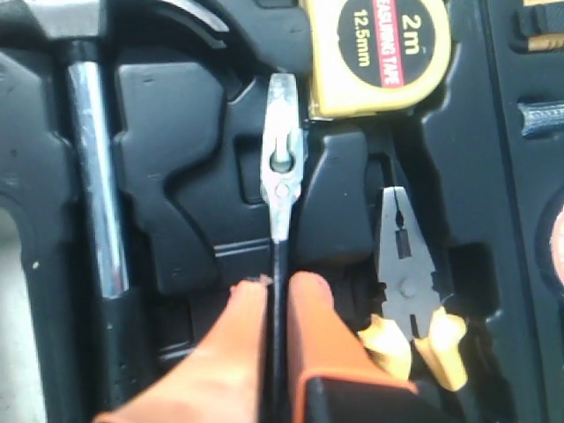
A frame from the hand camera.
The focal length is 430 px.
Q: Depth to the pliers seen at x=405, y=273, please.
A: ~174 mm
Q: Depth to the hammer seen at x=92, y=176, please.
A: ~144 mm
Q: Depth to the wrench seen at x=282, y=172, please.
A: ~149 mm
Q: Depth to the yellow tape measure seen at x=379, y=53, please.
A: ~162 mm
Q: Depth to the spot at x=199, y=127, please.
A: ~152 mm
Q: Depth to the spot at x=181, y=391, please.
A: ~66 mm
